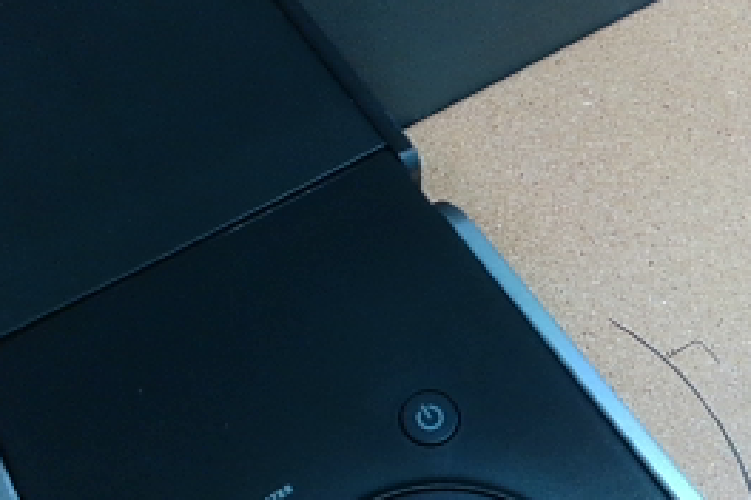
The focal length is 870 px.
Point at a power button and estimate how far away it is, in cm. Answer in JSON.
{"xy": [430, 419], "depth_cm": 17.9}
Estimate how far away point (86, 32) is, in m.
0.234
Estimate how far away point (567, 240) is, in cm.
56.1
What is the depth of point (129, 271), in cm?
19.9
